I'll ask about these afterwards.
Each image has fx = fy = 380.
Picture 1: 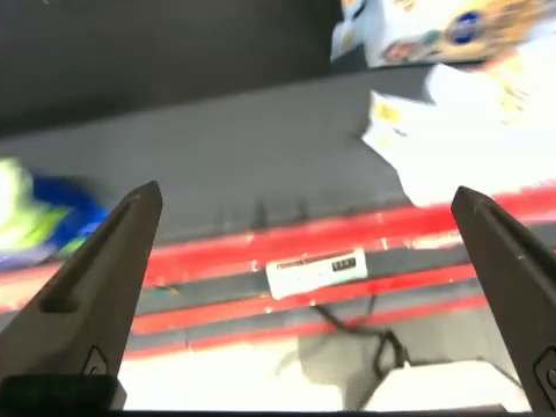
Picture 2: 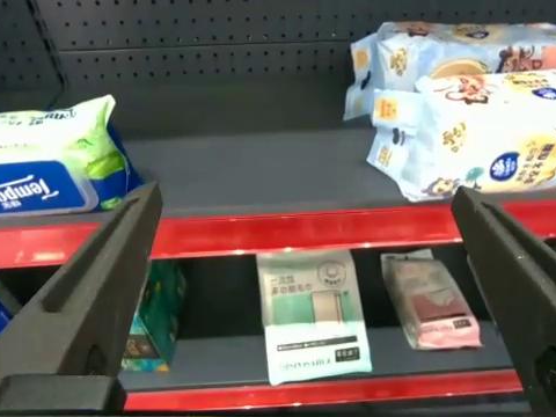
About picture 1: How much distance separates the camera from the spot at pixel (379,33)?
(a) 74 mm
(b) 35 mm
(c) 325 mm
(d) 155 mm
c

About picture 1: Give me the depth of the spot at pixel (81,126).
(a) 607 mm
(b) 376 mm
b

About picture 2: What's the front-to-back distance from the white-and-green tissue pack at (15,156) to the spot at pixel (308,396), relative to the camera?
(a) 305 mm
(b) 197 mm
a

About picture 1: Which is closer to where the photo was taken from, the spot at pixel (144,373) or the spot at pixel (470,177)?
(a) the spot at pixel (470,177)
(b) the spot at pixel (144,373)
a

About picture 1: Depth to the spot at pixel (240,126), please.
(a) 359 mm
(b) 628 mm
a

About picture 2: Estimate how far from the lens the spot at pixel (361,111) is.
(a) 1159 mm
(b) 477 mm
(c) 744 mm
b

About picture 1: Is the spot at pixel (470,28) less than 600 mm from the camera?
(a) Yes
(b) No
a

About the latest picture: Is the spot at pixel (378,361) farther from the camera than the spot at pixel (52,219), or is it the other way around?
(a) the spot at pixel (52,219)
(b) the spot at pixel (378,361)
b

